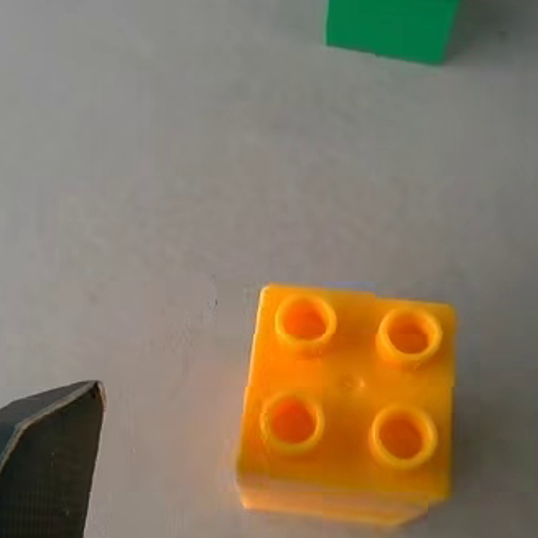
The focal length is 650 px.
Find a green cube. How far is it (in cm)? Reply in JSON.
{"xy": [397, 5], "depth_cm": 15.7}
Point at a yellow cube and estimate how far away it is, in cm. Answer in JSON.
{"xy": [351, 422], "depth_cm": 9.8}
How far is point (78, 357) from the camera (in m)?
0.140
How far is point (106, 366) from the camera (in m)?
0.140
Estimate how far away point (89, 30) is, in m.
0.175
